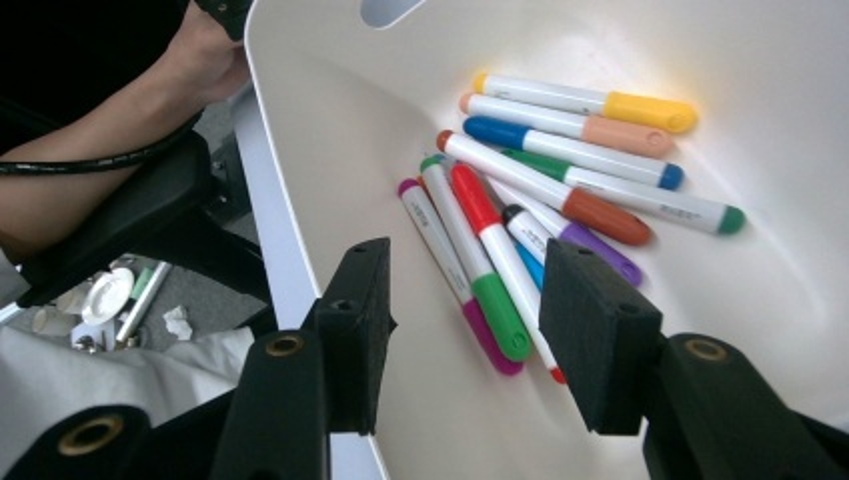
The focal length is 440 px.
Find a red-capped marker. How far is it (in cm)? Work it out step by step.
Pixel: (581, 207)
Edges: (439, 135), (648, 240)
Apparent size = sqrt((648 - 439)**2 + (240 - 135)**2) = 234 px
True size ~ 13.3 cm
Distance from the camera = focal length * true size / apparent size = 440 * 13.3 / 234 = 25.0 cm
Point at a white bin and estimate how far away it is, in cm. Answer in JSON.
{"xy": [361, 85], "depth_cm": 26.1}
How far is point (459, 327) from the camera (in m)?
0.230
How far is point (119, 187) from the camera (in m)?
0.400
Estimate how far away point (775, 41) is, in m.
0.199
